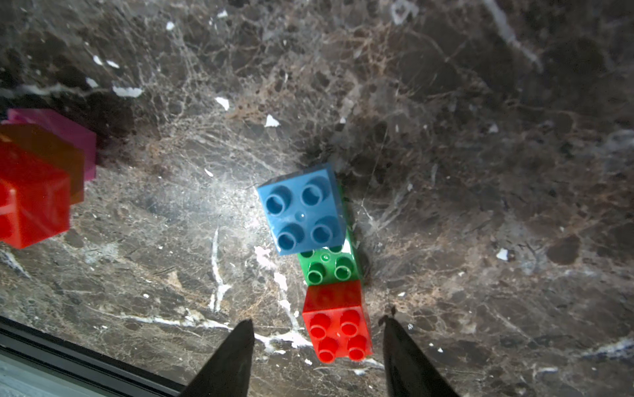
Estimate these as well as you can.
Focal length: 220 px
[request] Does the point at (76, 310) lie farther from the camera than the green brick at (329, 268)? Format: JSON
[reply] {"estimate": true}
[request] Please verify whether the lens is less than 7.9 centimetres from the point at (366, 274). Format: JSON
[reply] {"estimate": false}
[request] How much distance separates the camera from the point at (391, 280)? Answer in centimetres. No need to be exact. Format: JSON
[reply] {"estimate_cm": 15}
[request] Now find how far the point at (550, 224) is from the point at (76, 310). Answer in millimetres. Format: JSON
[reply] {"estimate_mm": 370}
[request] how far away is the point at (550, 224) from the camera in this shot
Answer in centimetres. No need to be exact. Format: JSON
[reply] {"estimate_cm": 12}
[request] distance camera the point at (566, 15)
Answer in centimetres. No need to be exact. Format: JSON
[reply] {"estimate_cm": 9}
